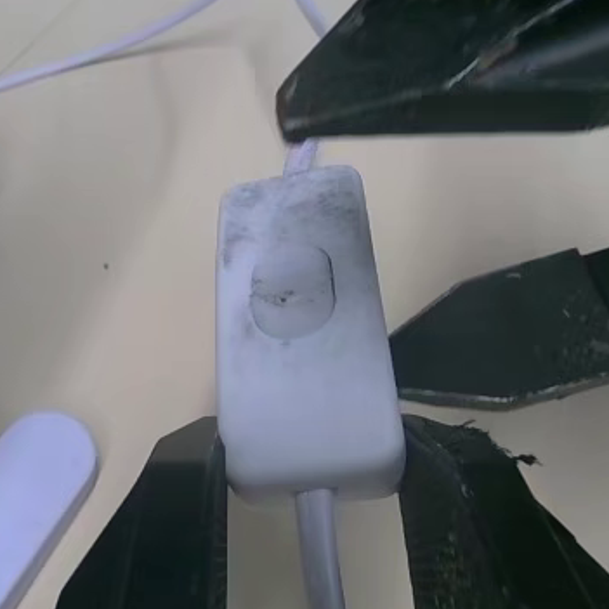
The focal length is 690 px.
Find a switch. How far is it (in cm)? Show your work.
Location: (306, 328)
Endpoints: (252, 291), (333, 291)
Size in pixels = 333 - 252 = 81 px
True size ≈ 1.2 cm
Distance from the camera = focal length * true size / size in pixels = 690 * 1.2 / 81 = 10.2 cm
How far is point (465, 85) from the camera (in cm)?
6.8
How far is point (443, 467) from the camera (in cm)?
8.0
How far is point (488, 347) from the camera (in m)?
0.12
